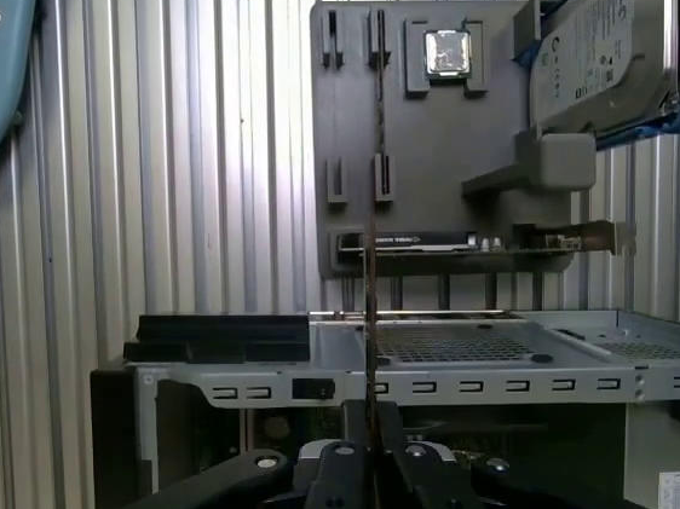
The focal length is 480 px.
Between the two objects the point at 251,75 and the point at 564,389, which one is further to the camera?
the point at 251,75

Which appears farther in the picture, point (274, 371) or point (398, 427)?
point (274, 371)

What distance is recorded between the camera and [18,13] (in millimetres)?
338

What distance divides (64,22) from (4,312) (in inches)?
9.13

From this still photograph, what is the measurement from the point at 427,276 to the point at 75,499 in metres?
0.34

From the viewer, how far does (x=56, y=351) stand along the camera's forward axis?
0.38m

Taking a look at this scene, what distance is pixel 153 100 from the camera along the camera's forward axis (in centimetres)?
37.4

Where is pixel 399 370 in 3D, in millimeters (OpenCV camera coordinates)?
(28, 54, 220)

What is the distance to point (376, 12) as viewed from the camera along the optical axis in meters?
0.35

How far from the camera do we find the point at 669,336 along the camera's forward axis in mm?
329

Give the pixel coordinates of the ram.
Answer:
(370, 323)

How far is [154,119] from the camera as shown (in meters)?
0.37

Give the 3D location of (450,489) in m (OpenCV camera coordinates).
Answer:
(0.022, 0.047, 0.094)

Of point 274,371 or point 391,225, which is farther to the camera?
point 391,225

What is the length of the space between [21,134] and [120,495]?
0.29 m

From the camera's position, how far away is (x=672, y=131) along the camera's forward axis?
0.24m

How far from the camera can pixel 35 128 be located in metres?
0.37

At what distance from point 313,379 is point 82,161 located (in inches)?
10.90
